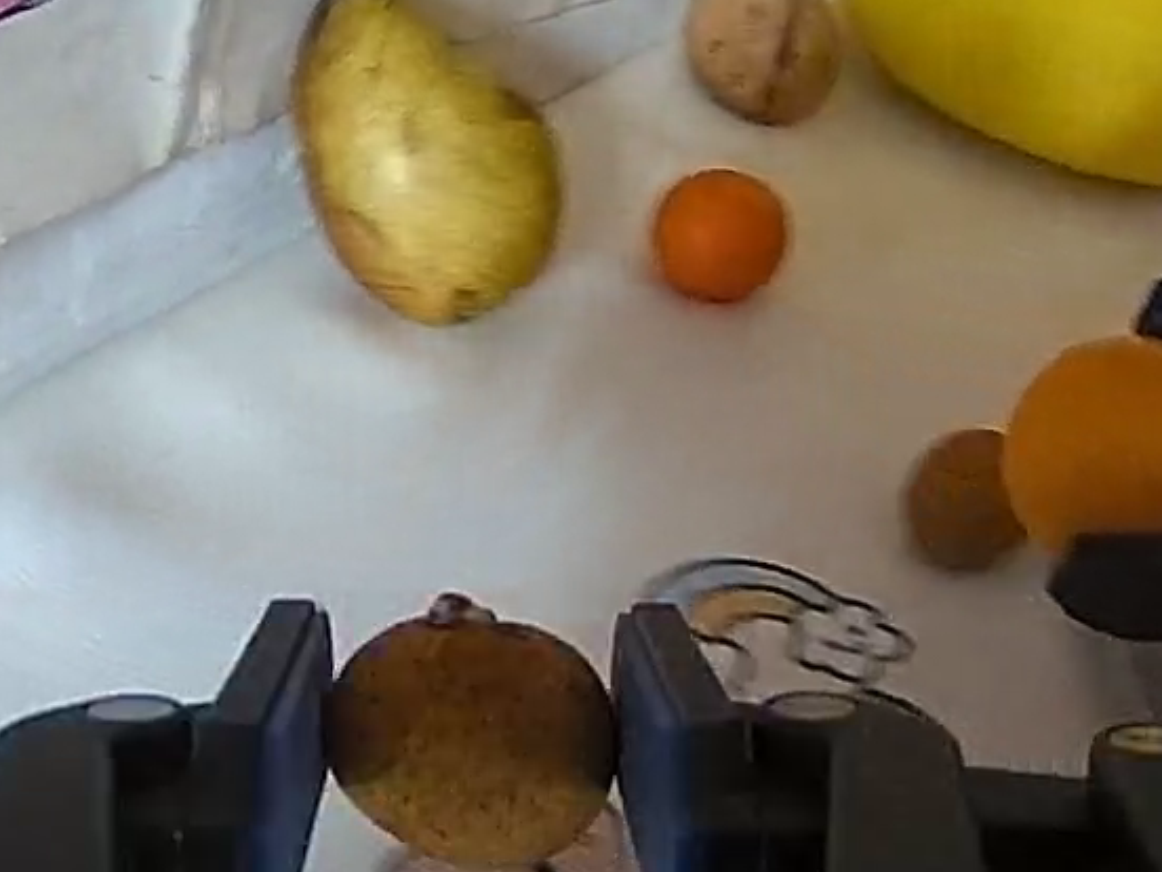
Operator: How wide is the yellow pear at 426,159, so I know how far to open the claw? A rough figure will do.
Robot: About 7 cm, judging by the image.
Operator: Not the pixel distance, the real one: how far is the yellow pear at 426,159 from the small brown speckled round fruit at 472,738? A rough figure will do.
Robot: Best guess: 18 cm.
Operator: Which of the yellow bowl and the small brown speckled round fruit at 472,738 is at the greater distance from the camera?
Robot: The yellow bowl is further.
